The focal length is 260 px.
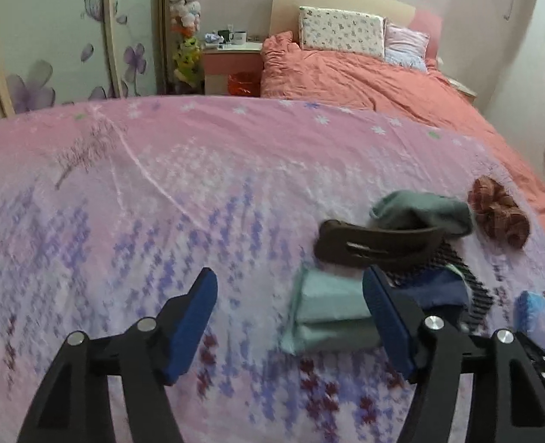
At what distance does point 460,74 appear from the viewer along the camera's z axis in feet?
5.95

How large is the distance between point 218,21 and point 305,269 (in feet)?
6.92

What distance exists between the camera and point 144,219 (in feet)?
0.64

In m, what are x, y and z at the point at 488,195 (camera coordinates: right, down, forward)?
(0.226, -0.025, 0.208)

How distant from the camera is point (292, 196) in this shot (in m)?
0.22

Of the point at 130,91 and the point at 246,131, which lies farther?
the point at 130,91

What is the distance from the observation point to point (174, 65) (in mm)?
1746

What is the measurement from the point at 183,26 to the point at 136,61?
445 millimetres

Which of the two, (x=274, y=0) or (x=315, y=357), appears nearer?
(x=315, y=357)

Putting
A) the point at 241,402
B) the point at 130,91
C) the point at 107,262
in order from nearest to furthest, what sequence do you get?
the point at 241,402, the point at 107,262, the point at 130,91

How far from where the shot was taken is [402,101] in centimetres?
107.9

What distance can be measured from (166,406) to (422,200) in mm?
198

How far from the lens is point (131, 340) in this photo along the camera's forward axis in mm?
67

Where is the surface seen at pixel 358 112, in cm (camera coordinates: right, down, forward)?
(12.4, -15.8, 34.7)

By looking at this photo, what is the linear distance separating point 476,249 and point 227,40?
1.97 metres

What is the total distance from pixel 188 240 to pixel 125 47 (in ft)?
5.26

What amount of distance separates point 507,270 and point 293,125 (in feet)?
0.95

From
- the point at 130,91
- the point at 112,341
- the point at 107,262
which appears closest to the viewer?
the point at 112,341

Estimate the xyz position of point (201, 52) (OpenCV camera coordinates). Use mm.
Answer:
(-532, -1190, 1552)

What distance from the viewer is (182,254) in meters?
0.18

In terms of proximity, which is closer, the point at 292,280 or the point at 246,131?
the point at 292,280

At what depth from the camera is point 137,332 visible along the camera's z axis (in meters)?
0.07

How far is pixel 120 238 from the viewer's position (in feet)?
0.59
